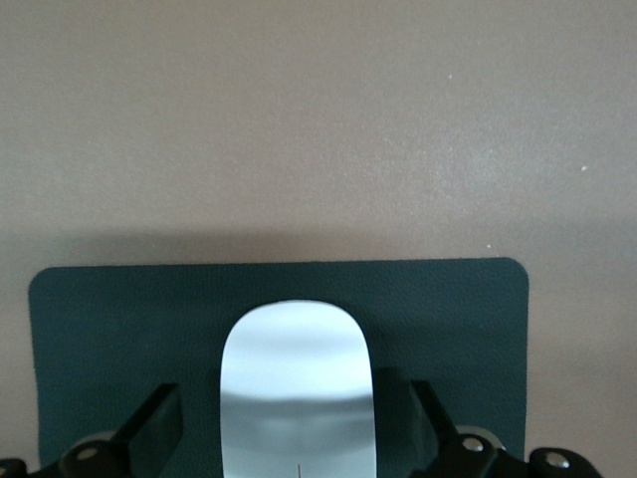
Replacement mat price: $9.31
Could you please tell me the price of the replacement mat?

$9.31

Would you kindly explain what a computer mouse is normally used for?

It is used to move the pointer and click on things on a computer screen.

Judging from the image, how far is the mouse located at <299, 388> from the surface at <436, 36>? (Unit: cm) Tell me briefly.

The distance of the mouse located at <299, 388> from the surface at <436, 36> is about 14.8cm.

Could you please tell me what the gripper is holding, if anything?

It isn't holding anything.

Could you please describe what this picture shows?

A white computer mouse rests on a dark green mat on a plain beige-grey surface, with black gripper fingers at the bottom of the view.

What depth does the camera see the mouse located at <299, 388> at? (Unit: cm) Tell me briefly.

Looking through the camera, the mouse located at <299, 388> is about 14.7cm away.

